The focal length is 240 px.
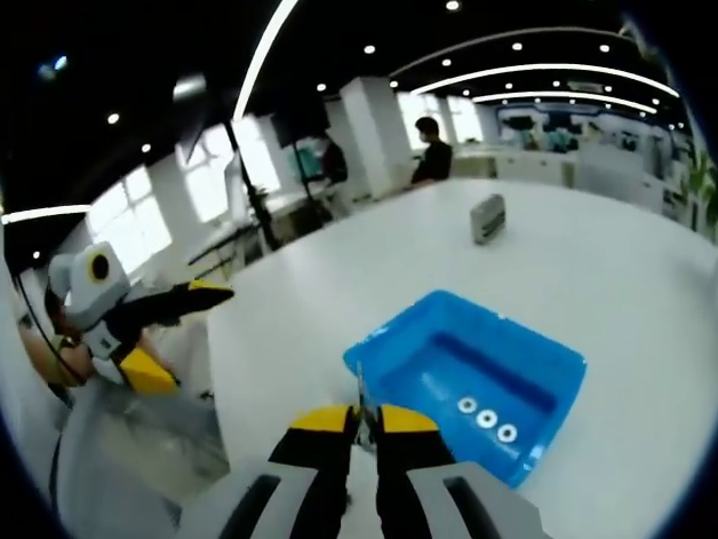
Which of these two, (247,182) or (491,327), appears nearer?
(491,327)

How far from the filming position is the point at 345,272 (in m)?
0.465

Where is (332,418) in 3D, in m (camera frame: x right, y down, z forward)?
(-0.011, 0.060, 0.084)

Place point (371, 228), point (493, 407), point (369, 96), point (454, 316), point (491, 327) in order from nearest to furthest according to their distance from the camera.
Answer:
point (493, 407), point (491, 327), point (454, 316), point (371, 228), point (369, 96)

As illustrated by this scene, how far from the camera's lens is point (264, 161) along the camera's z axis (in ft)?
12.440

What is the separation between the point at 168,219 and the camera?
3178mm

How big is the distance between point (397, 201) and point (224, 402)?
33.26 inches

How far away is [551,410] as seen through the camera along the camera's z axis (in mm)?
124

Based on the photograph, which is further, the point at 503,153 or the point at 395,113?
the point at 395,113

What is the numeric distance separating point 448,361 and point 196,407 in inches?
11.93

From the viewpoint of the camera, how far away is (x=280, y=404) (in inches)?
8.81

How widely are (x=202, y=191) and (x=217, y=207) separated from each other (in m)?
0.416

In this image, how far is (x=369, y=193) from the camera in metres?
4.652

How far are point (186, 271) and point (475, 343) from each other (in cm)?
464.2

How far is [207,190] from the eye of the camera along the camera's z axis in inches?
134.84

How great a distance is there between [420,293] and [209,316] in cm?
45.5

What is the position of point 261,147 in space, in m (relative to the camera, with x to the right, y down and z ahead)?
(-1.730, -2.207, 3.681)

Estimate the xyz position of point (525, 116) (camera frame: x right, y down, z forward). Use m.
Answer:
(3.329, -3.216, 3.315)

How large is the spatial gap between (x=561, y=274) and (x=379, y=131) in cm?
393.8

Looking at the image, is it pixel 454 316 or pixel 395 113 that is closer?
pixel 454 316

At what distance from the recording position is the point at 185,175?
3.151 meters

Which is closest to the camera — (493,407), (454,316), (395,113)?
(493,407)

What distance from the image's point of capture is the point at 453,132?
15.985ft
